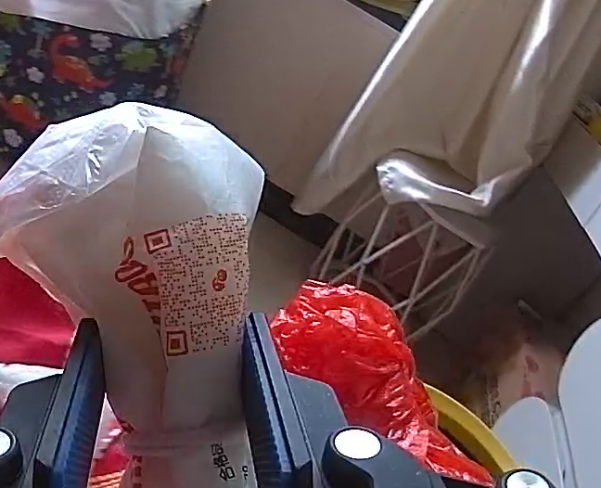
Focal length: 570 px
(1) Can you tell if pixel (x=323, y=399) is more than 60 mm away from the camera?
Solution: yes
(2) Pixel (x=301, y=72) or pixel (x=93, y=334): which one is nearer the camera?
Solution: pixel (x=93, y=334)
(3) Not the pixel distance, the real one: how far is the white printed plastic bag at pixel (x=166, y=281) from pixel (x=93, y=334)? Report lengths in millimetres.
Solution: approximately 19 mm
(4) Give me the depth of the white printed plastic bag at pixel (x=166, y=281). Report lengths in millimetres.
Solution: approximately 113 mm
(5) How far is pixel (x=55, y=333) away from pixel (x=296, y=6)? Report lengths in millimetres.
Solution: approximately 1218 mm
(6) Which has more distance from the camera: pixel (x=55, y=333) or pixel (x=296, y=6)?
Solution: pixel (x=296, y=6)
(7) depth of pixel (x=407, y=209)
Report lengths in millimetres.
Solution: approximately 1295 mm
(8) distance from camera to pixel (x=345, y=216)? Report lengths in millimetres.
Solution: approximately 1458 mm
